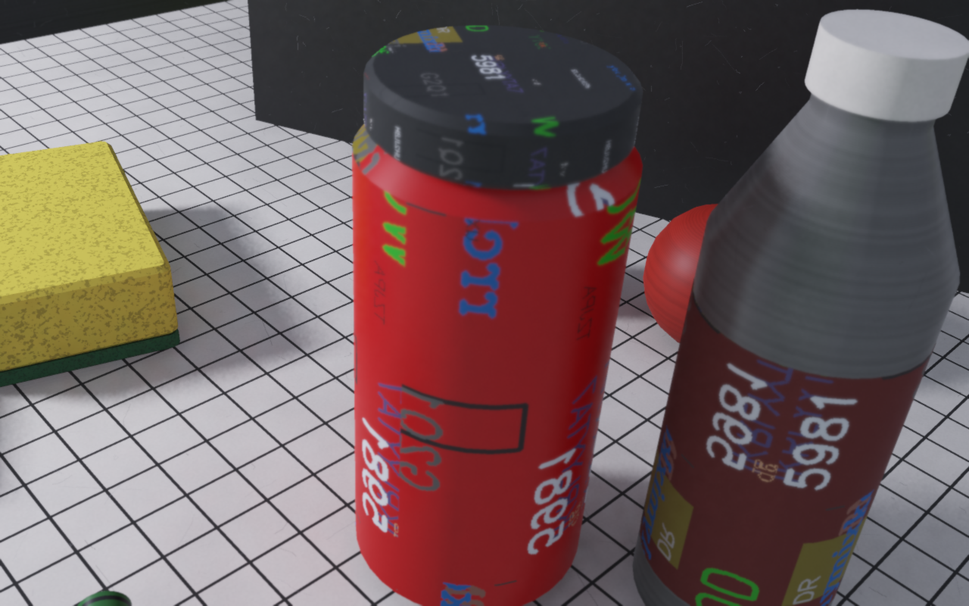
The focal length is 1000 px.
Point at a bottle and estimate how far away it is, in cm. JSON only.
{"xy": [808, 329], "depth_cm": 21.5}
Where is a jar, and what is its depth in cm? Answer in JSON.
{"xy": [485, 303], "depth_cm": 21.8}
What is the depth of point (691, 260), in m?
0.365
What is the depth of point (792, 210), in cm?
21.4
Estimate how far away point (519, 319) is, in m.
0.221
